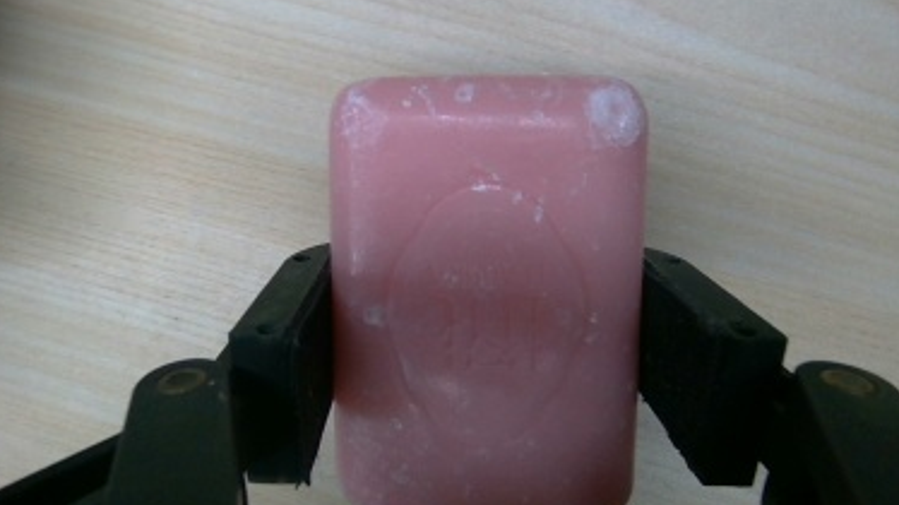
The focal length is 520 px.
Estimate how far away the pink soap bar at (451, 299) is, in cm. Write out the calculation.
Physical size: about 4.8 cm
Endpoints: (335, 299), (638, 299)
Apparent size = 638 - 335 = 303 px
Distance = focal length * physical size / apparent size = 520 * 4.8 / 303 = 8.2 cm
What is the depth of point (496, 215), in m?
0.079
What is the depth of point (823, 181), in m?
0.113
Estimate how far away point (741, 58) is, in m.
0.112
